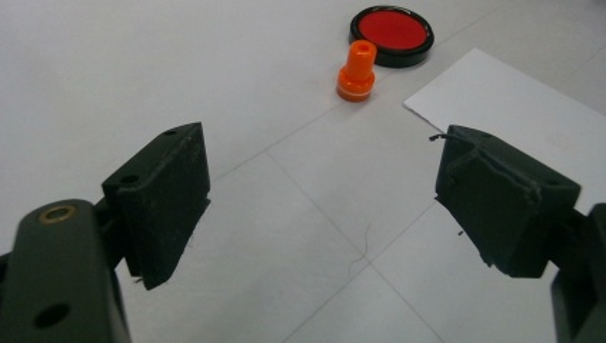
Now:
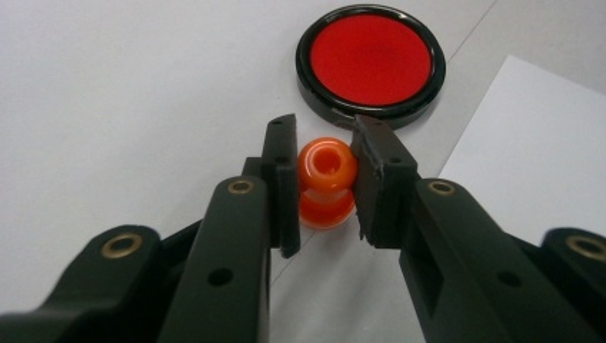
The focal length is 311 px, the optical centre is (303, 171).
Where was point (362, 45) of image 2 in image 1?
[389, 23]
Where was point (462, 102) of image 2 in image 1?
[441, 63]
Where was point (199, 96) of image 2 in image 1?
[292, 35]
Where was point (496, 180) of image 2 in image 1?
[452, 98]
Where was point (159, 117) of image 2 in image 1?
[269, 40]
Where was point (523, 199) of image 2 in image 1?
[465, 108]
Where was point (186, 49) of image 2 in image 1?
[288, 14]
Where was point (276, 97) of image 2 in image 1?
[335, 43]
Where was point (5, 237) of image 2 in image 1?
[184, 74]
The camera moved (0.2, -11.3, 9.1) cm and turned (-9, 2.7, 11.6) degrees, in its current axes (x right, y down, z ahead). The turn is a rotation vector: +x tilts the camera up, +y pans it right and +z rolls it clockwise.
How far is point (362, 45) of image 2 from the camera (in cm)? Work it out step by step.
Same point in image 1: (389, 23)
Lens distortion: small
Corrected for the turn = (389, 23) rotated by (9, -2.7, -11.6) degrees = (342, -55)
Shift in y = -55 - 45 = -100 px
Pixels from centre = -55 - 171 = -226 px
Depth = (focal length * move down - pixels from centre * move ahead) / shift = (311 * (-11.3) - (-226) * 9.1) / (-100) = (-3514.3 - (-2056.6)) / (-100) = -1457.7 / (-100) = 14.6 cm
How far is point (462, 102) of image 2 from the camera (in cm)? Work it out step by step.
Same point in image 1: (441, 63)
Lens distortion: small
Corrected for the turn = (441, 63) rotated by (9, -2.7, -11.6) degrees = (403, -19)
Shift in y = -19 - 102 = -121 px
Pixels from centre = -19 - 171 = -190 px
Depth = (focal length * move down - pixels from centre * move ahead) / shift = (311 * (-11.3) - (-190) * 9.1) / (-121) = (-3514.3 - (-1729)) / (-121) = -1785.3 / (-121) = 14.8 cm
